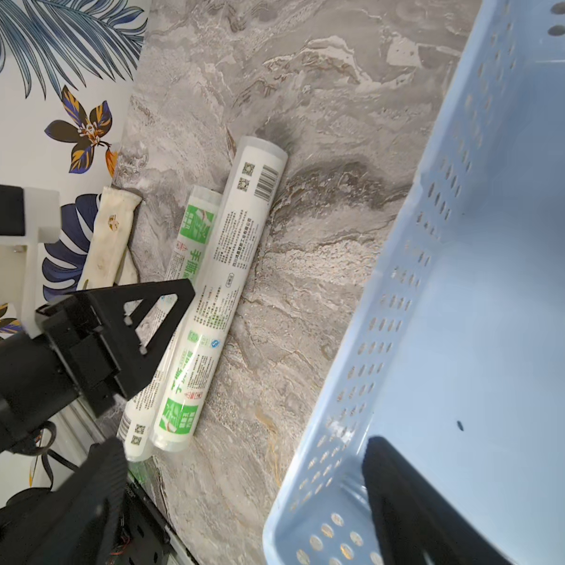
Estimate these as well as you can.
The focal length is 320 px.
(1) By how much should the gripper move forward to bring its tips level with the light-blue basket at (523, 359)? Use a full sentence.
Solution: The forward distance from the fingertips along the tool axis to the light-blue basket at (523, 359) is 8.5 cm.
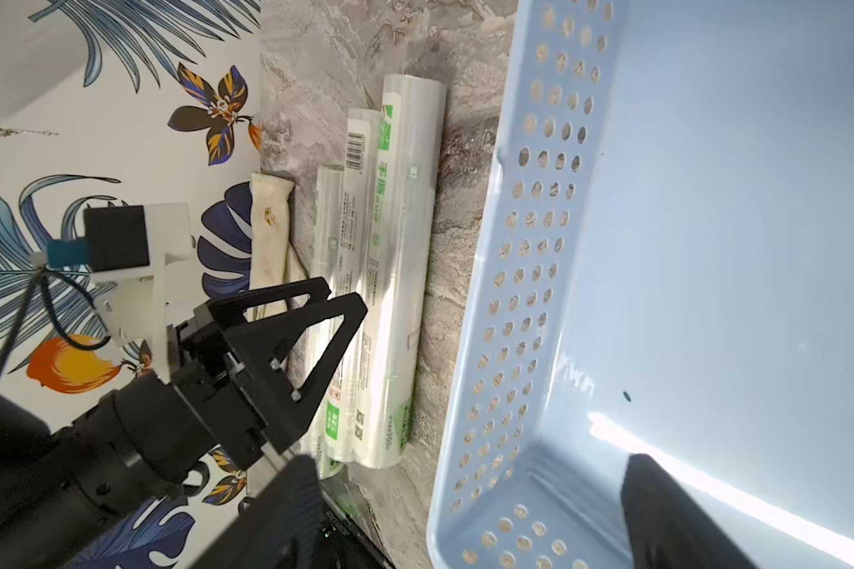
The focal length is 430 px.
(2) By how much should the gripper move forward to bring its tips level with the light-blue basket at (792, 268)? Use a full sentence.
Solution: The forward distance from the fingertips along the tool axis to the light-blue basket at (792, 268) is 10.2 cm.
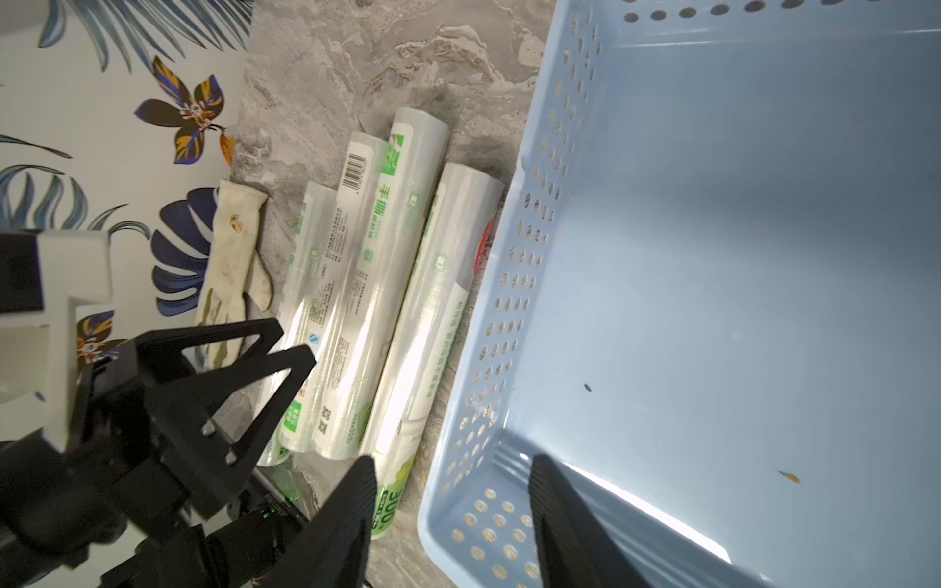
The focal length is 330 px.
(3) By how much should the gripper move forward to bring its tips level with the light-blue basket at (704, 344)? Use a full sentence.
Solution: The forward distance from the fingertips along the tool axis to the light-blue basket at (704, 344) is 10.2 cm.
